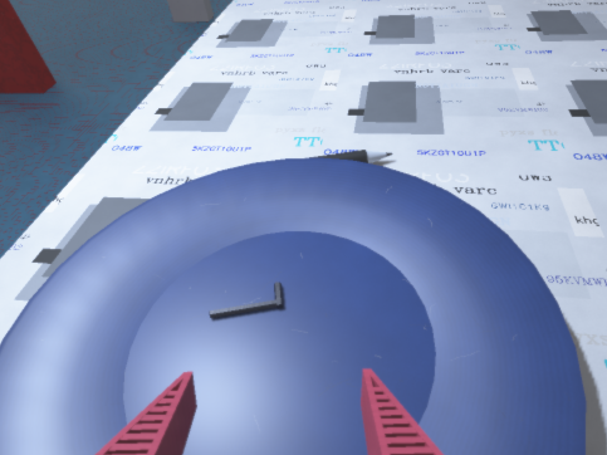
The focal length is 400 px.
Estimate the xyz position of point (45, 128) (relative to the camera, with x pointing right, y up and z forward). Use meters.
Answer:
(-1.022, 0.389, 1.700)

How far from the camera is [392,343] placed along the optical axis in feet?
0.606

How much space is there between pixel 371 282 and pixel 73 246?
19.0 centimetres

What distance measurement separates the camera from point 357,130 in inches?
12.88

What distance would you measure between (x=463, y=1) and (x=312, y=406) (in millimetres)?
539

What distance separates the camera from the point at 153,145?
0.344 metres

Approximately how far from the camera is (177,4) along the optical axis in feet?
7.898

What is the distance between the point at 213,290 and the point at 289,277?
42mm

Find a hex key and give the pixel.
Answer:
(253, 307)

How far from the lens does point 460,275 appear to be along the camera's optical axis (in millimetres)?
199

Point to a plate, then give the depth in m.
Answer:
(292,365), 0.184 m

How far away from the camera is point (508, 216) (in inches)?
9.43

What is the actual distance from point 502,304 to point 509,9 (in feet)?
1.474

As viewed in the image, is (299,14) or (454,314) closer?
(454,314)

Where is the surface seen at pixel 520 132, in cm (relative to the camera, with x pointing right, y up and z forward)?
(16.5, 7.2, 30.0)

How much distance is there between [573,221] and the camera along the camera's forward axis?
231mm

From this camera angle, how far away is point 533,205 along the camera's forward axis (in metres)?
0.244
